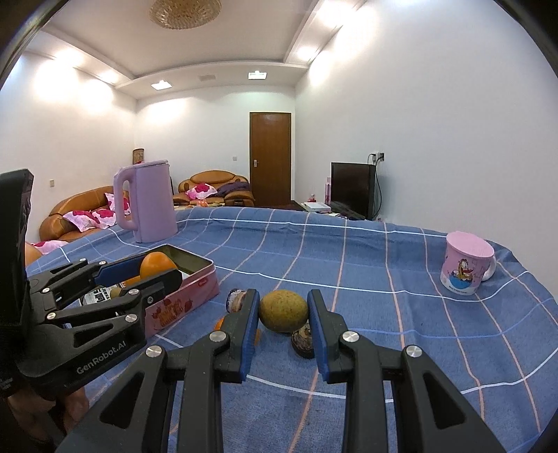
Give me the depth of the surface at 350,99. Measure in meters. 1.789 meters
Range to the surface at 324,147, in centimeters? 271.2 centimeters
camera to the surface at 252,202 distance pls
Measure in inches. 134.8 inches
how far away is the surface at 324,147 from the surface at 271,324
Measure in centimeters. 297.5 centimeters
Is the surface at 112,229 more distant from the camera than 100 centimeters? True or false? false
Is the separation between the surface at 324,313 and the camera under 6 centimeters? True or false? false
